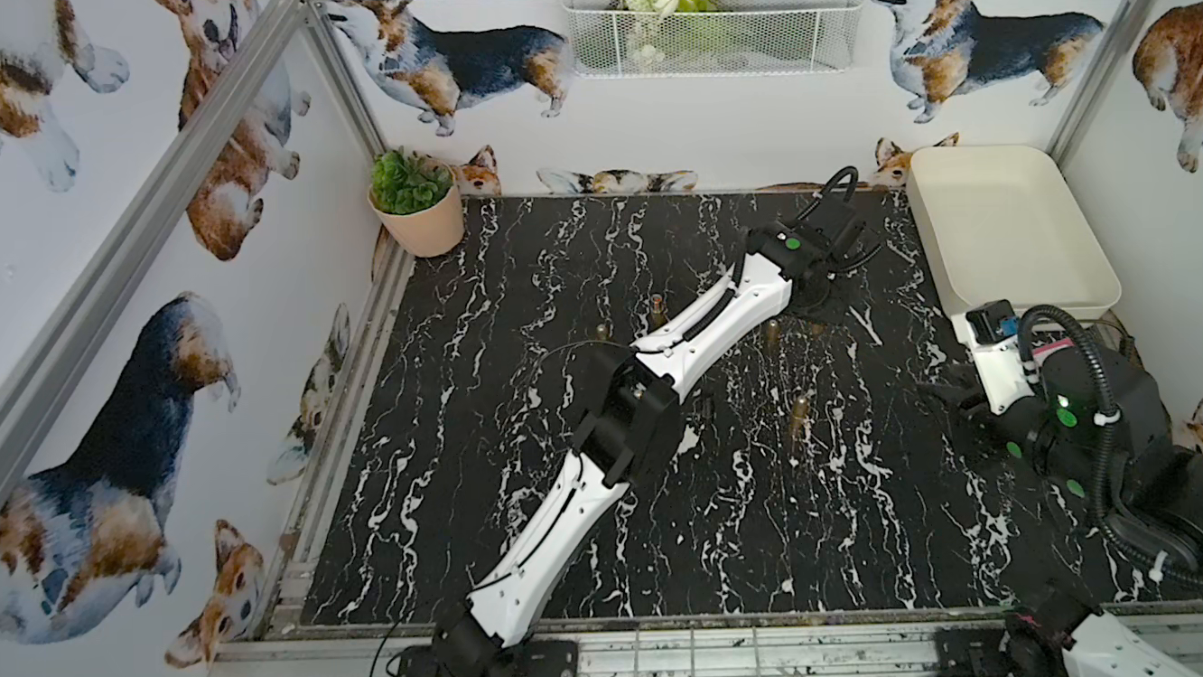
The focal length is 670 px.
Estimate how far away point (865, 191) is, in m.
1.275
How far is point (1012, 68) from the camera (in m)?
1.096
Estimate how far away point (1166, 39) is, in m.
0.962
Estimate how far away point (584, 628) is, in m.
0.806
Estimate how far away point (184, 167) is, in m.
0.694
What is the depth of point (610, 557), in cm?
83.7
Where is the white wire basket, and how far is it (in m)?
(685, 16), 0.857 m
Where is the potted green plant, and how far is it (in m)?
(415, 193), 1.054 m
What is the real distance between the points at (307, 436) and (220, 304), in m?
0.290
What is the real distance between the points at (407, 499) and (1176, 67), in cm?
120.3
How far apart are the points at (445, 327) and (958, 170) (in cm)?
91.2
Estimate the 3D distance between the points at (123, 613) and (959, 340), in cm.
82.2
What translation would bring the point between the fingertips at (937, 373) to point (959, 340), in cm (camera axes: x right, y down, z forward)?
-0.9, -4.5, -8.3
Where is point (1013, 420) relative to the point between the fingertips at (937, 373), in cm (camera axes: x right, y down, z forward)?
2.4, 1.9, -11.7
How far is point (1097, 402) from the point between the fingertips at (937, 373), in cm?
22.0
